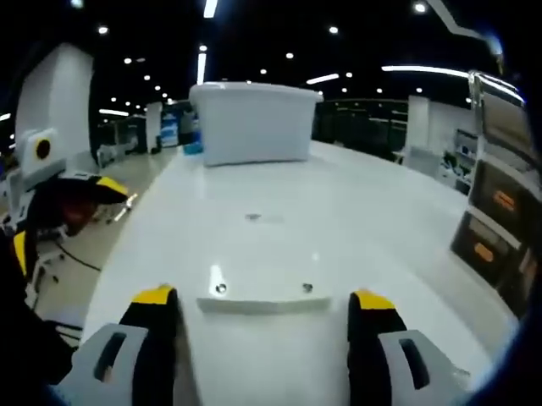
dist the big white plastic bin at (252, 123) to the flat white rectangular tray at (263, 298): 47.2 cm
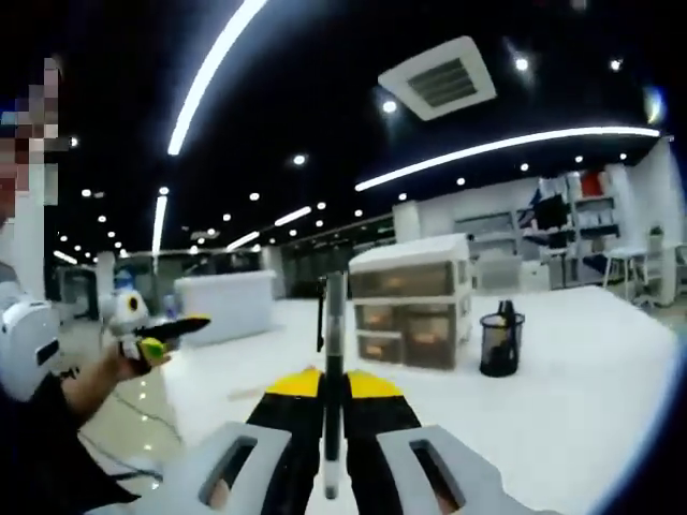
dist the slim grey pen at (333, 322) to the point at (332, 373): 2.5 cm
